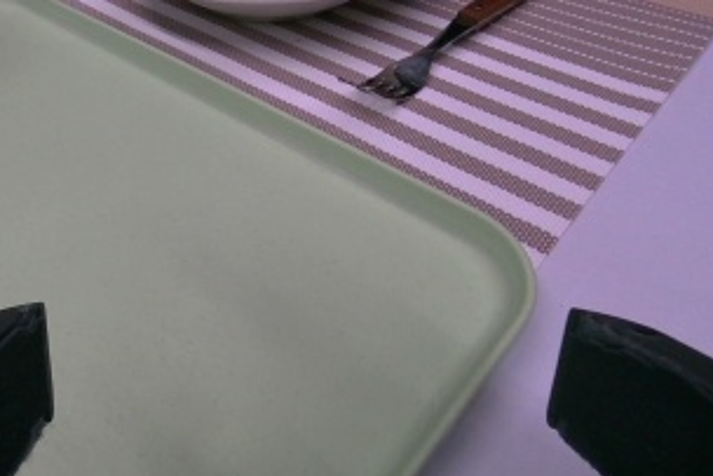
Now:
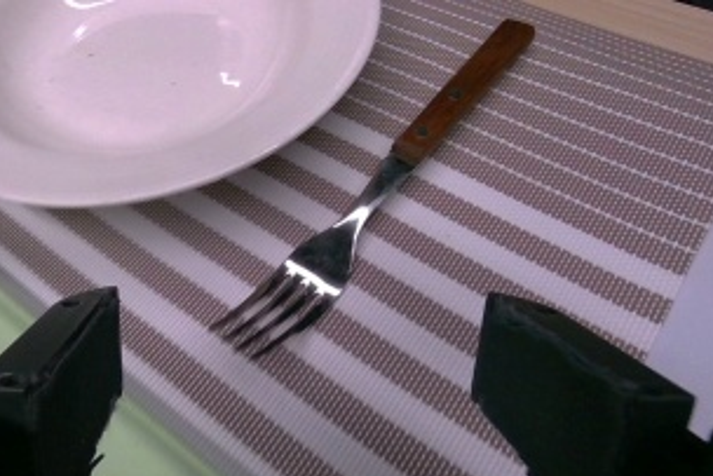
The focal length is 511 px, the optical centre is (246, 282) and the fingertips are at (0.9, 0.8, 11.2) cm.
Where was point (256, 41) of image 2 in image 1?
out of view
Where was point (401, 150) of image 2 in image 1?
[463, 17]
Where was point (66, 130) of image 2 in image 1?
out of view
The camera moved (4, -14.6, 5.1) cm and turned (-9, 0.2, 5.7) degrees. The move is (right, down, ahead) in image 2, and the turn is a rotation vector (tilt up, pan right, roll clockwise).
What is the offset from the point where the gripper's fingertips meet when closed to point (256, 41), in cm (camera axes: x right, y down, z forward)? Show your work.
Same point in image 1: out of view, so can't triangulate
Depth by eye: about 23.6 cm
Right of the camera: about 0.5 cm
Down from the camera: about -11.3 cm
From the fingertips = (right, down, depth) - fingertips = (0.5, -11.3, 23.6) - (0.9, 0.8, 11.2) = (-0.4, -12.1, 12.4) cm
If I closed now, would that point be between the fingertips? no
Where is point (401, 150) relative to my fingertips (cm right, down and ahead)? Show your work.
Same point in image 1: (463, 17)
Lens distortion: small
With the camera's turn undone = (463, 17) rotated by (9, -0.2, -5.7) degrees = (449, -118)
Shift in y = -118 - 150 = -268 px
Pixels from centre = -118 - 282 = -400 px
Depth = (focal length * move down - pixels from centre * move ahead) / shift = (511 * (-14.6) - (-400) * 5.1) / (-268) = (-7460.6 - (-2040)) / (-268) = -5420.6 / (-268) = 20.2 cm
Right of the camera = (x - centre x) * depth / focal length = (401 - 246) * 20.2 / 511 = 6.1 cm
Down from the camera = (y - centre y) * depth / focal length = (150 - 282) * 20.2 / 511 = -5.2 cm
From the fingertips = (right, down, depth) - fingertips = (6.1, -5.2, 20.2) - (0.9, 0.8, 11.2) = (5.2, -6.0, 9.0) cm
If I closed now, would that point be between the fingertips? no
